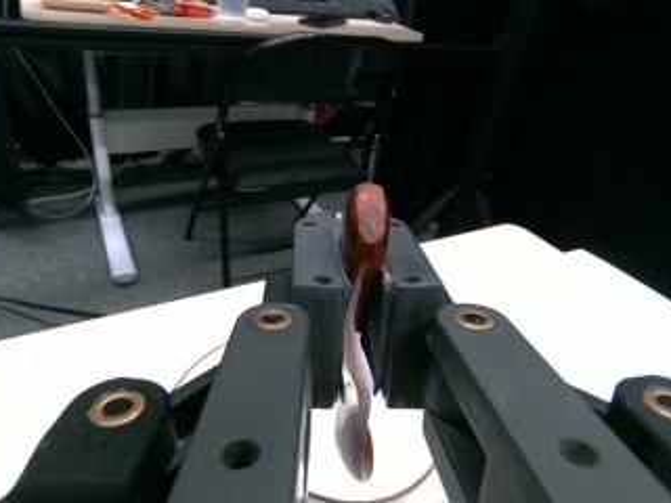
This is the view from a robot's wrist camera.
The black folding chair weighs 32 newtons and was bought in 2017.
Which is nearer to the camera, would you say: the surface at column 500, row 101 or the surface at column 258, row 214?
The surface at column 500, row 101 is closer.
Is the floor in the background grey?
Yes, the floor in the background is grey.
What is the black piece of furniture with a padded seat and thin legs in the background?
Chair
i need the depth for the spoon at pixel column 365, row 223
Its depth is about 9 cm.
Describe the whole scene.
A dark gripper holds a spoon with a reddish-brown handle upright above a white tabletop, where a round outline is visible. Behind it, a black folding chair stands by a cluttered desk on a grey floor. The background is mostly dark.
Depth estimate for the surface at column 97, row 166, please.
Somewhere near 142 cm.
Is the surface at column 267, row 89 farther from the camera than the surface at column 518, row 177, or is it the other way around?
The surface at column 518, row 177 is deeper.
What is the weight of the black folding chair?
32 newtons
